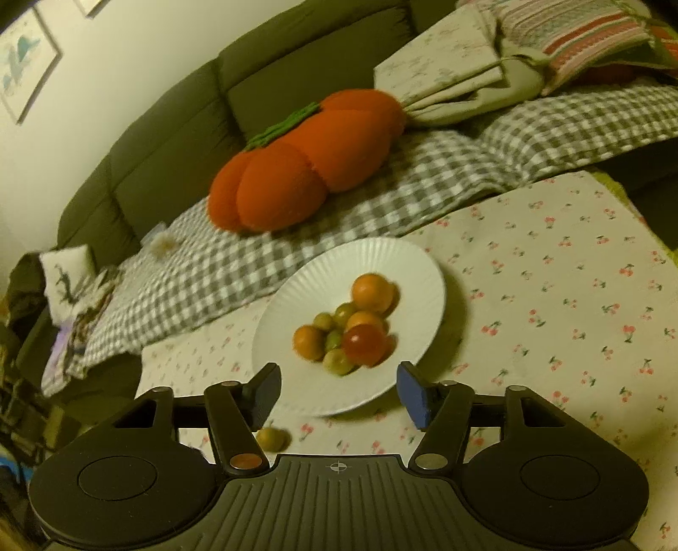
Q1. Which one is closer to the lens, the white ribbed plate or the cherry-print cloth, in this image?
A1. cherry-print cloth

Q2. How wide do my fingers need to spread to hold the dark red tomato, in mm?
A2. 40

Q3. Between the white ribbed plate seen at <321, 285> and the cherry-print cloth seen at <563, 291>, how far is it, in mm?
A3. 268

